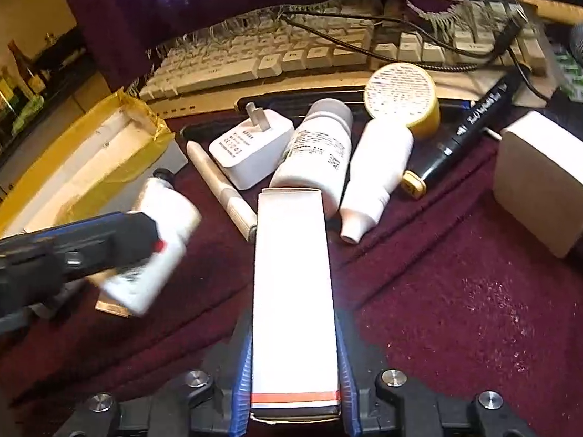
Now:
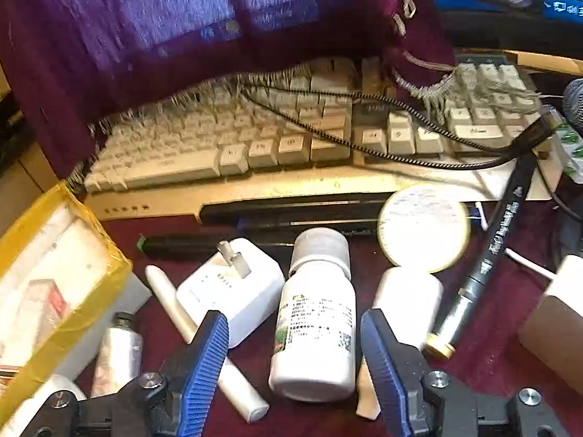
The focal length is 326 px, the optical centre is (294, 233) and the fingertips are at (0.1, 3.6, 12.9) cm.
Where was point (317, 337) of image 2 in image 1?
[311, 152]
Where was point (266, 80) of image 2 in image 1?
[304, 9]
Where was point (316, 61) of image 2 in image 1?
out of view
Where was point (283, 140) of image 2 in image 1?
[312, 50]
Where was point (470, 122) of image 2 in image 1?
[471, 40]
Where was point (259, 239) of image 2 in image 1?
[283, 113]
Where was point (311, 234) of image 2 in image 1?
[321, 101]
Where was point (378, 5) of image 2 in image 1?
out of view
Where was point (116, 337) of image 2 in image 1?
[153, 186]
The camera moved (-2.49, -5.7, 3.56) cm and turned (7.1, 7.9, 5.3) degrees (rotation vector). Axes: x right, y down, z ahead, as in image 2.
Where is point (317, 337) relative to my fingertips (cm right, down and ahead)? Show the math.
Same point in image 1: (311, 152)
Lens distortion: small
Without the rotation = (311, 152) rotated by (-7.1, -7.9, -5.3) degrees = (261, 194)
Parallax in y = 194 - 337 = -143 px
Pixels from centre = 194 - 233 = -39 px
Depth = (focal length * move down - pixels from centre * move ahead) / parallax = (326 * (-5.7) - (-39) * 3.56) / (-143) = (-1858.2 - (-138.84)) / (-143) = -1719.36 / (-143) = 12.0 cm
Right of the camera: about 0.9 cm
Down from the camera: about 4.0 cm
Offset = (right, down, depth) - fingertips = (0.9, 4.0, 12.0) - (0.1, 3.6, 12.9) = (0.8, 0.4, -0.9) cm
Between the fingers? yes
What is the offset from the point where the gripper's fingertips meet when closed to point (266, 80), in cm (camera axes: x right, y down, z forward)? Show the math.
Same point in image 1: (304, 9)
Lens distortion: significant, but it mostly cancels in the depth
Without the rotation = (304, 9) rotated by (-7.1, -7.9, -5.3) degrees = (242, 64)
Parallax in x = 242 - 266 = -24 px
Pixels from centre = 242 - 294 = -52 px
Depth = (focal length * move right - pixels from centre * move ahead) / parallax = (326 * (-2.49) - (-52) * 3.56) / (-24) = (-811.74 - (-185.12)) / (-24) = -626.62 / (-24) = 26.1 cm
Right of the camera: about -2.4 cm
Down from the camera: about -13.4 cm
Offset = (right, down, depth) - fingertips = (-2.4, -13.4, 26.1) - (0.1, 3.6, 12.9) = (-2.5, -17.0, 13.2) cm
Between the fingers? no
